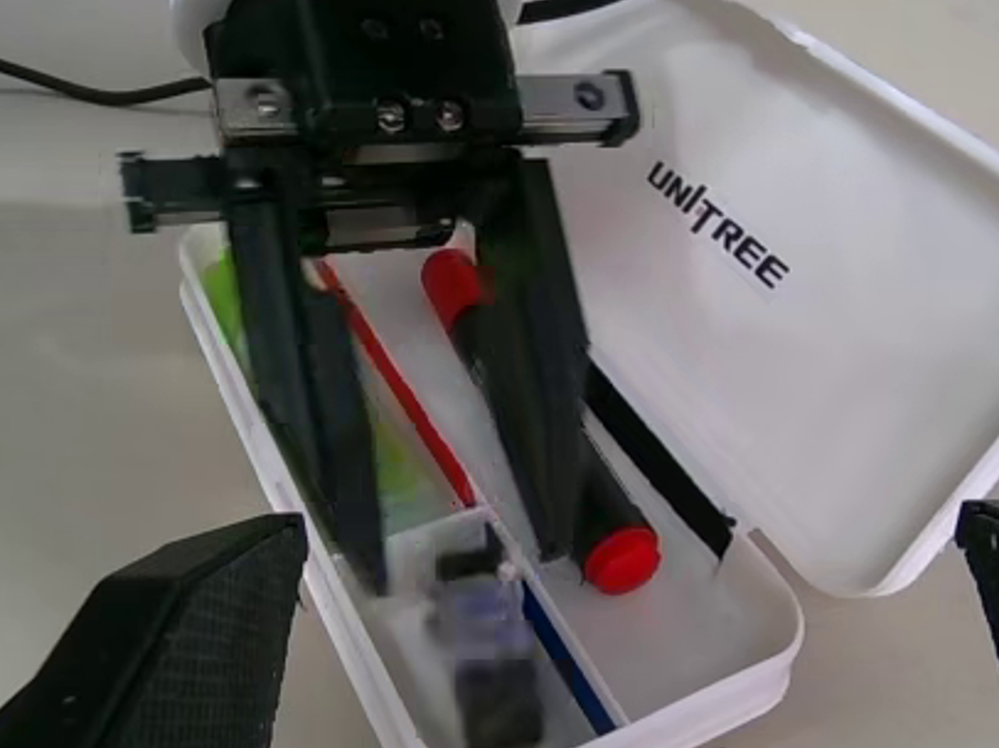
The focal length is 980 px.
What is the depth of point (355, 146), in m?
0.162
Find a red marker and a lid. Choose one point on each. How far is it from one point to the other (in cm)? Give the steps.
Red marker: pixel (613, 537), depth ≈ 21.0 cm
Lid: pixel (845, 303), depth ≈ 19.6 cm
Difference in the image plane ≈ 6.7 cm
Depth difference = 21.0 − 19.6 = 1.4 cm
Straight-line distance = √(difference in the image plane² + depth difference²) = √(6.7² + 1.4²) = 6.8 cm
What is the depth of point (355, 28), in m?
0.159
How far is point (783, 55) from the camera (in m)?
0.206
